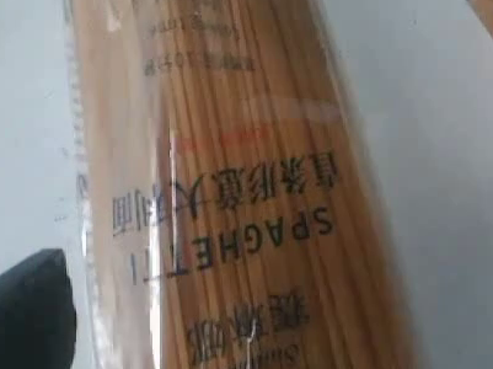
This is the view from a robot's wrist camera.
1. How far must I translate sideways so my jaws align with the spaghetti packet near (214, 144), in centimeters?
2.5 centimeters to the left.
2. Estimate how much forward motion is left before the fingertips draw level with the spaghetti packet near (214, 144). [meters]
0.049 meters.
